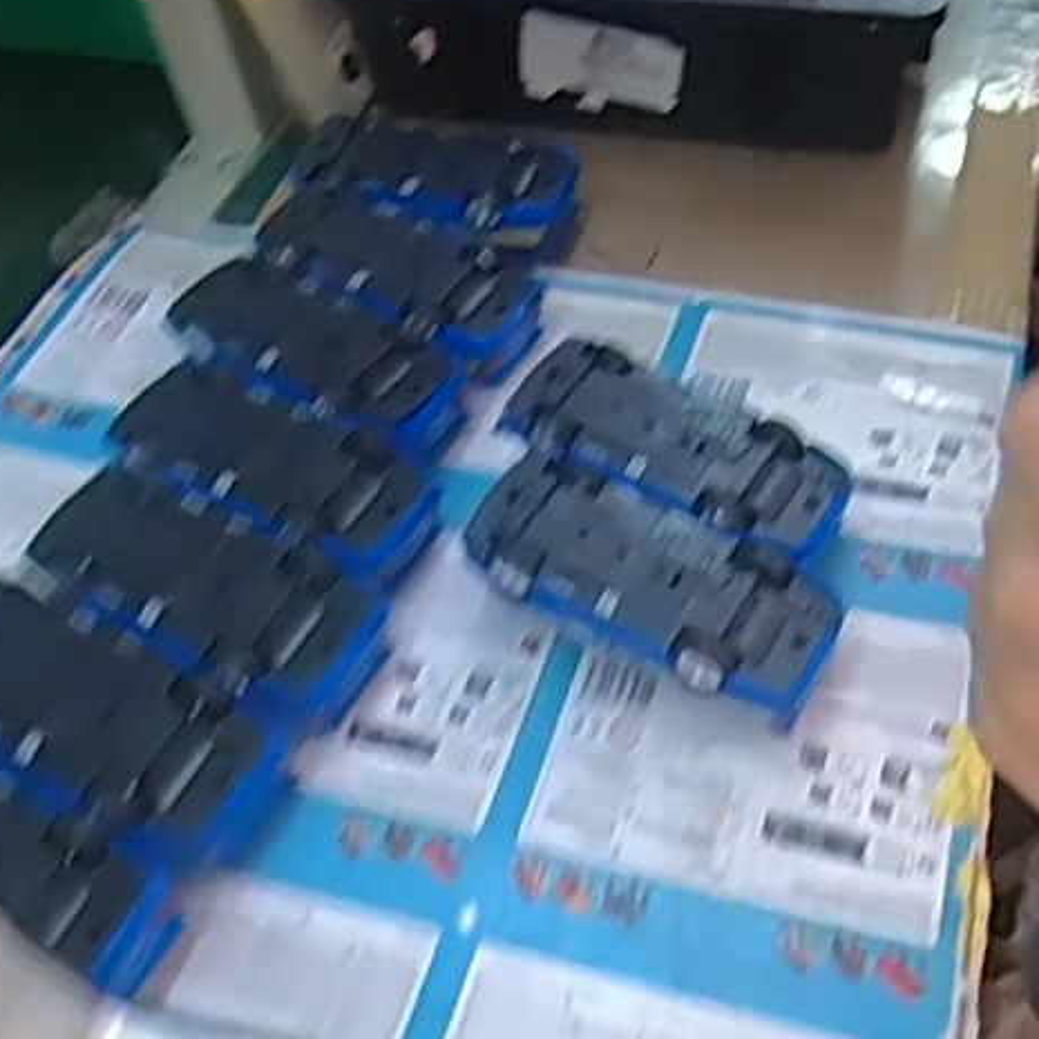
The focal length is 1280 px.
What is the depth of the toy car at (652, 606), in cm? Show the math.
Edges: (483, 497), (824, 666)
True size: about 13.0 cm
Apparent size = sqrt((824 - 483)^2 + (666 - 497)^2) = 381 px
Depth = focal length * true size / apparent size = 1280 * 13.0 / 381 = 43.7 cm
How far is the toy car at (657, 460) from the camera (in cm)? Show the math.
Edges: (520, 382), (841, 523)
True size: about 13.1 cm
Apparent size = sqrt((841 - 520)^2 + (523 - 382)^2) = 351 px
Depth = focal length * true size / apparent size = 1280 * 13.1 / 351 = 47.8 cm
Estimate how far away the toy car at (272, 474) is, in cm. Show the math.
Edges: (137, 398), (432, 540)
True size: about 12.5 cm
Apparent size = sqrt((432 - 137)^2 + (540 - 398)^2) = 327 px
Depth = focal length * true size / apparent size = 1280 * 12.5 / 327 = 48.9 cm
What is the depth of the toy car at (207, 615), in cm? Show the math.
Edges: (51, 515), (372, 680)
True size: about 12.7 cm
Apparent size = sqrt((372 - 51)^2 + (680 - 515)^2) = 361 px
Depth = focal length * true size / apparent size = 1280 * 12.7 / 361 = 45.0 cm
